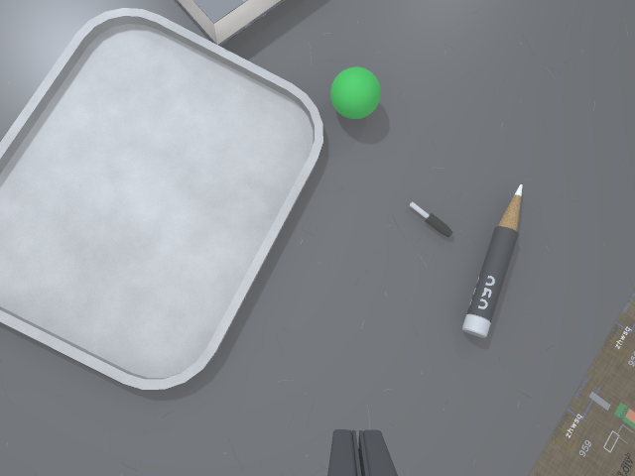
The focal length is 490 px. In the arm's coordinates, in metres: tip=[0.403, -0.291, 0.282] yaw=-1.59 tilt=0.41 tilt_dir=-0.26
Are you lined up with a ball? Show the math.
Ball: at (355, 92)
Going straight down, the gripper lands at: (290, 369)
Gap right in the picture ≈ 0.041 m
Gap up in the picture ≈ 0.207 m
Picture right, in the arm's axes = (cos(yaw), sin(yaw)) = (cos(-1.59), sin(-1.59)) = (-0.019, -1.000)
Picture up, in the arm's axes = (-sin(yaw), cos(yaw)) = (1.000, -0.019)
Move = gap right × picture right + gap up × picture up = 0.041 × (-0.019, -1.000) + 0.207 × (1.000, -0.019) = (0.206, -0.045) m
Target = tip + move = (0.403, -0.291) + (0.206, -0.045) = (0.609, -0.336) m
Length of the move = √(0.206² + (-0.045)²) = 0.211 m
Lined up (within 0.02 m)? 0.211 ≥ 0.02, so no
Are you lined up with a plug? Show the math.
Plug: at (434, 221)
Going straight down, the gripper lands at: (290, 369)
Gap right in the picture ≈ 0.111 m
Gap up in the picture ≈ 0.116 m
Picture right, in the arm's axes = (cos(yaw), sin(yaw)) = (cos(-1.59), sin(-1.59)) = (-0.019, -1.000)
Picture up, in the arm's axes = (-sin(yaw), cos(yaw)) = (1.000, -0.019)
Move = gap right × picture right + gap up × picture up = 0.111 × (-0.019, -1.000) + 0.116 × (1.000, -0.019) = (0.114, -0.113) m
Target = tip + move = (0.403, -0.291) + (0.114, -0.113) = (0.517, -0.404) m
Length of the move = √(0.114² + (-0.113)²) = 0.161 m
Lined up (within 0.02 m)? 0.161 ≥ 0.02, so no
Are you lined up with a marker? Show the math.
Marker: at (493, 271)
Going straight down, the gripper lands at: (290, 369)
Gap right in the picture ≈ 0.154 m
Gap up in the picture ≈ 0.077 m
Picture right, in the arm's axes = (cos(yaw), sin(yaw)) = (cos(-1.59), sin(-1.59)) = (-0.019, -1.000)
Picture up, in the arm's axes = (-sin(yaw), cos(yaw)) = (1.000, -0.019)
Move = gap right × picture right + gap up × picture up = 0.154 × (-0.019, -1.000) + 0.077 × (1.000, -0.019) = (0.074, -0.155) m
Target = tip + move = (0.403, -0.291) + (0.074, -0.155) = (0.477, -0.446) m
Length of the move = √(0.074² + (-0.155)²) = 0.172 m
Lined up (within 0.02 m)? 0.172 ≥ 0.02, so no
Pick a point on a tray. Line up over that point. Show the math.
Tray: at (146, 195)
Going straight down, the gripper lands at: (290, 369)
Gap right in the picture ≈ -0.113 m
Gap up in the picture ≈ 0.128 m
Picture right, in the arm's axes = (cos(yaw), sin(yaw)) = (cos(-1.59), sin(-1.59)) = (-0.019, -1.000)
Picture up, in the arm's axes = (-sin(yaw), cos(yaw)) = (1.000, -0.019)
Move = gap right × picture right + gap up × picture up = -0.113 × (-0.019, -1.000) + 0.128 × (1.000, -0.019) = (0.130, 0.111) m
Target = tip + move = (0.403, -0.291) + (0.130, 0.111) = (0.533, -0.180) m
Length of the move = √(0.130² + 0.111²) = 0.171 m
Lined up before moving (within 0.02 m)? 0.171 ≥ 0.02, so no
